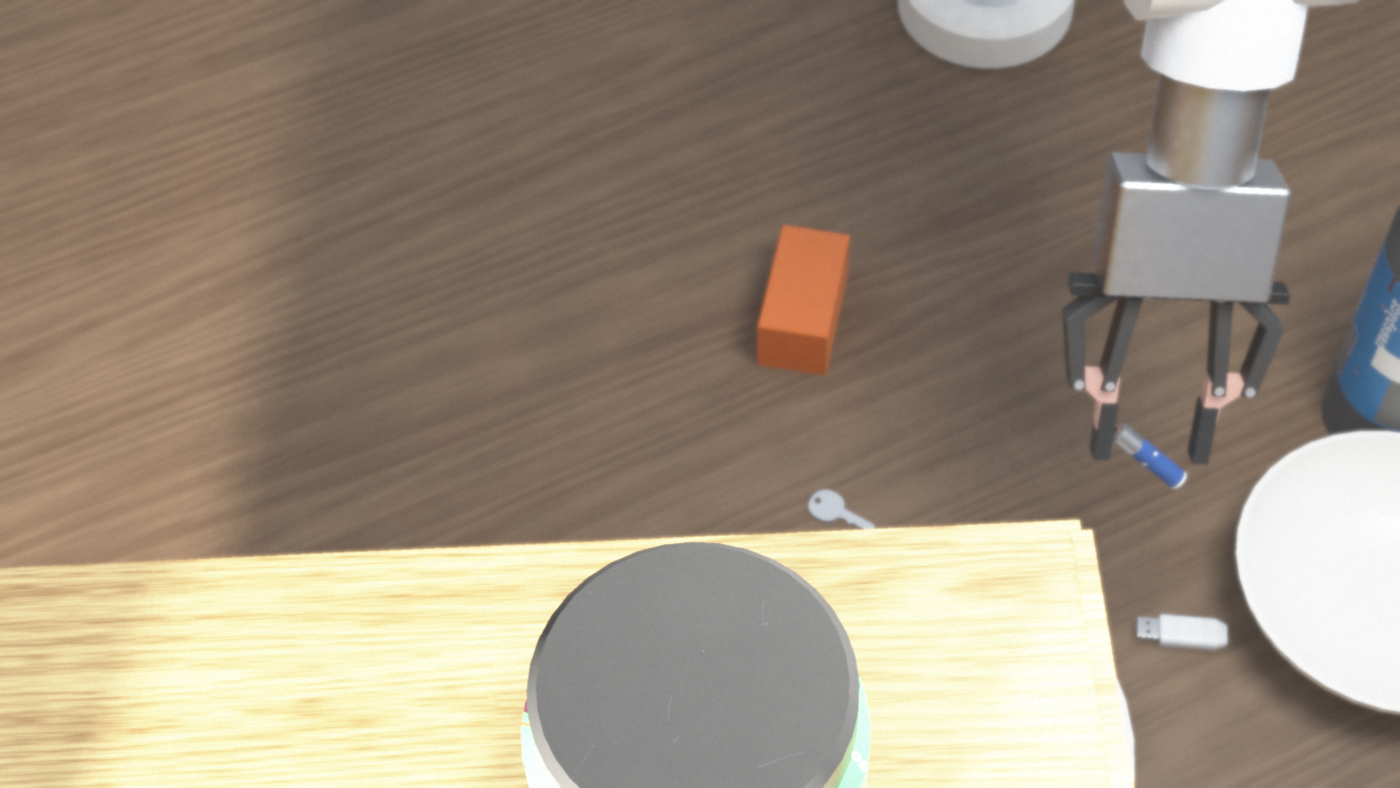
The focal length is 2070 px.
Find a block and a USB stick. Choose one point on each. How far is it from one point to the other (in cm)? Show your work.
Block: at (803, 300), depth ≈ 120.6 cm
USB stick: at (1183, 632), depth ≈ 111.4 cm
Offset in the image plane ≈ 27.1 cm
Depth offset = 120.6 - 111.4 = 9.2 cm
Straight-line distance = √(offset in the image plane² + depth offset²) = √(27.1² + 9.2²) = 28.6 cm
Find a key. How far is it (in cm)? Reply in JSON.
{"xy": [834, 510], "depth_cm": 116.9}
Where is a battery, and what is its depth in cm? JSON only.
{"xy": [1148, 455], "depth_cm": 102.0}
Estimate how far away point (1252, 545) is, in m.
1.120
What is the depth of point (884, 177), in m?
1.308
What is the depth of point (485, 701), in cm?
53.2
